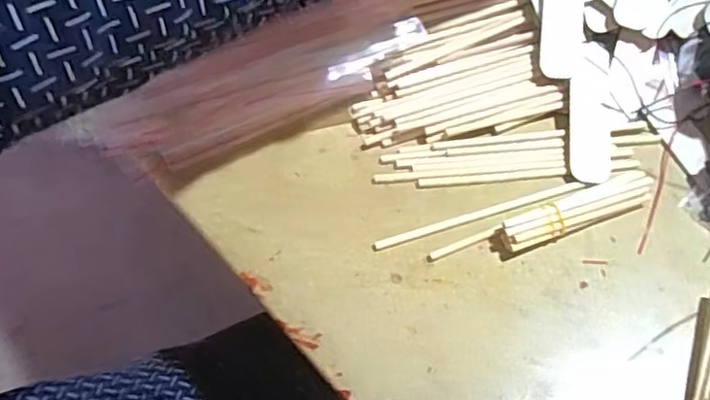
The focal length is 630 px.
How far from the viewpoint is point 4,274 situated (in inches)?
48.41

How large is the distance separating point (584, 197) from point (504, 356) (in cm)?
11.2

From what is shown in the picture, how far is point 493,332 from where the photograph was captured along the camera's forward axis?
0.359 m

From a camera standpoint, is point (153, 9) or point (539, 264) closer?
point (153, 9)

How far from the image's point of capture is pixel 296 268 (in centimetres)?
38.9

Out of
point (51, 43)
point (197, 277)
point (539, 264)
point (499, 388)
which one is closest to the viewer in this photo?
point (51, 43)

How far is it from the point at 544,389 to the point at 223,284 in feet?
3.195

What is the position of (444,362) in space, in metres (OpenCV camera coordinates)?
(0.052, 0.093, 0.352)

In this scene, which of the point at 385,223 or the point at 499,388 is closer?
the point at 499,388

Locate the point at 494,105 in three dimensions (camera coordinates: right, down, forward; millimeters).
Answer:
(98, -65, 429)

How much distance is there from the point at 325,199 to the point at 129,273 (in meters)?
0.936

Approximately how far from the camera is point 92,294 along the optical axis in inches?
48.66

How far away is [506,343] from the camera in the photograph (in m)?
0.354

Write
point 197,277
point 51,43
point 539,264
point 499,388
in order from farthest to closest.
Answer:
point 197,277, point 539,264, point 499,388, point 51,43

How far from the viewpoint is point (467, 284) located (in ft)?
1.233

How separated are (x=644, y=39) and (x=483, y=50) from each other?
11.3 cm

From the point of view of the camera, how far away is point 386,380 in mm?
350

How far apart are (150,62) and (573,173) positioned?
259mm

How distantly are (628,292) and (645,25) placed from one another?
189 mm

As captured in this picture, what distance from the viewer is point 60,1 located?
257 mm

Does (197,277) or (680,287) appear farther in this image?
(197,277)

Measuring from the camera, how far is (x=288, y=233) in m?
0.403

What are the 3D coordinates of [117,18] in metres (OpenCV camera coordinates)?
(-0.091, -0.071, 0.273)
